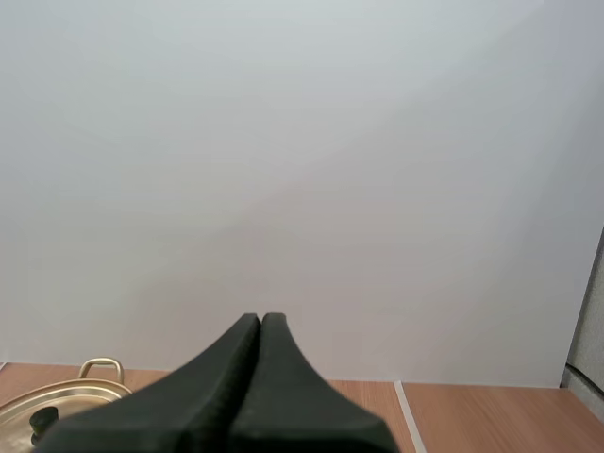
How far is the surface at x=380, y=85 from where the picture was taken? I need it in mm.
448 millimeters.
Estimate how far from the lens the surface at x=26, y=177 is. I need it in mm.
479 millimeters.
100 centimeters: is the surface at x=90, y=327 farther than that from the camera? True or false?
False.
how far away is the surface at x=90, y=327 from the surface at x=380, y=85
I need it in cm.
54.0 centimeters.
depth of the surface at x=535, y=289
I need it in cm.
52.6 centimeters.
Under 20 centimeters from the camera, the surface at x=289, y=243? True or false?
False.
